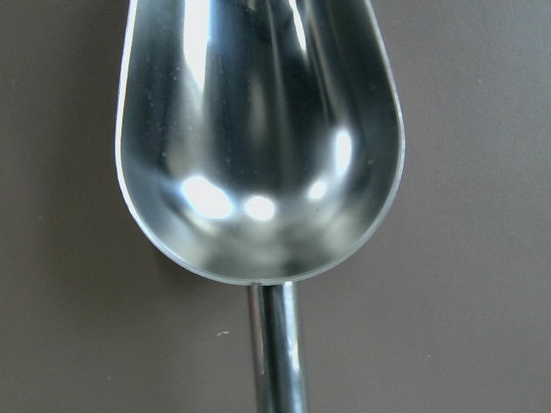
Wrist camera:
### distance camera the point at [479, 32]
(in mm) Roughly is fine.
170

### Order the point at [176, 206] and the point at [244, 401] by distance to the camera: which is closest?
point at [176, 206]

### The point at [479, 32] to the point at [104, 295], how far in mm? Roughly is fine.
204

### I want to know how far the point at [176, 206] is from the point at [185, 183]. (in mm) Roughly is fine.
9

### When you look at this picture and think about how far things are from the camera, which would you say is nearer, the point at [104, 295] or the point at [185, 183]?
point at [185, 183]

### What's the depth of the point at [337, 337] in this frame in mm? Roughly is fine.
188

